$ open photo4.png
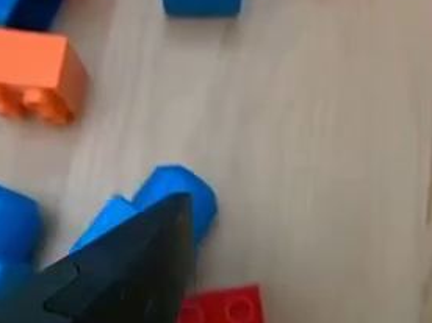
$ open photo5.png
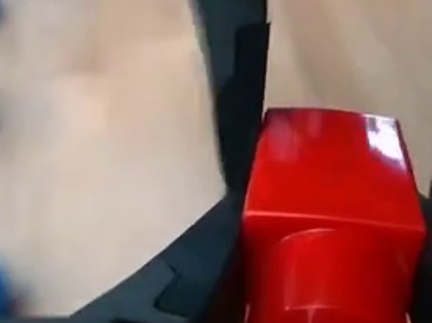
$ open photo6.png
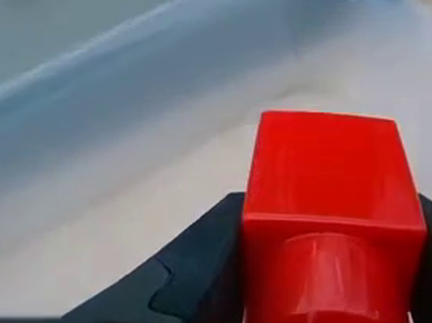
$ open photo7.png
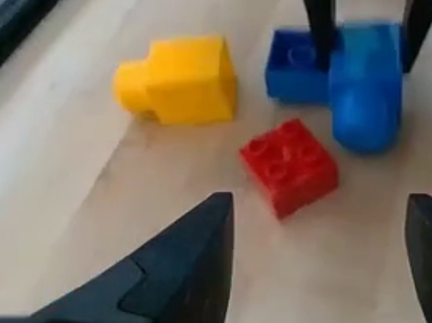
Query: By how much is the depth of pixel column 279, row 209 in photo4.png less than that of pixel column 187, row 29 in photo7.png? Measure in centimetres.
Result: 11.6 centimeters
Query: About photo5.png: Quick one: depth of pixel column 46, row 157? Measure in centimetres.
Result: 23.3 centimeters
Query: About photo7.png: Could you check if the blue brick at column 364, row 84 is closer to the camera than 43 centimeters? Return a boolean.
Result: true
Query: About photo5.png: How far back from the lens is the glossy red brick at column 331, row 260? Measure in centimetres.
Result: 8.2 centimeters
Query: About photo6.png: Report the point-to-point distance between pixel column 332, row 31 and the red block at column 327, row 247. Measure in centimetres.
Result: 12.0 centimeters
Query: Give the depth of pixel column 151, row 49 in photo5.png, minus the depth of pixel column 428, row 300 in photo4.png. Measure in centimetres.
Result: 7.5 centimeters
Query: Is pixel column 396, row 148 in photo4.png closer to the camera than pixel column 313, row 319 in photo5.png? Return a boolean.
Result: false
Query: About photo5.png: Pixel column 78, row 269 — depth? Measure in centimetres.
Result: 20.1 centimeters
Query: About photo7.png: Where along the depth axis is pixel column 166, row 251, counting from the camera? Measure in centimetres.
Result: 7.9 centimeters
